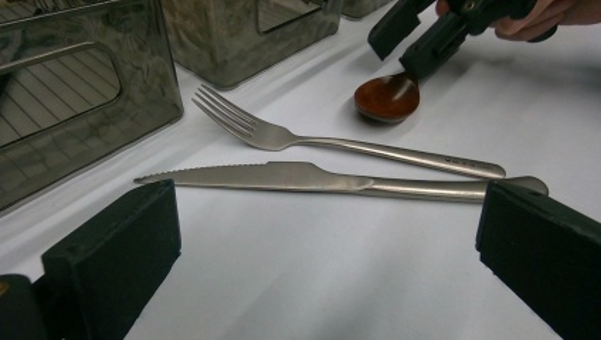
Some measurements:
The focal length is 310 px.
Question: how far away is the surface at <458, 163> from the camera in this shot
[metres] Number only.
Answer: 0.191

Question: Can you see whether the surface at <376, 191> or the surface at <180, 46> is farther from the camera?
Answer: surface at <180, 46>

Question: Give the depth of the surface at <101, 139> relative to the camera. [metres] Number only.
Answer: 0.164

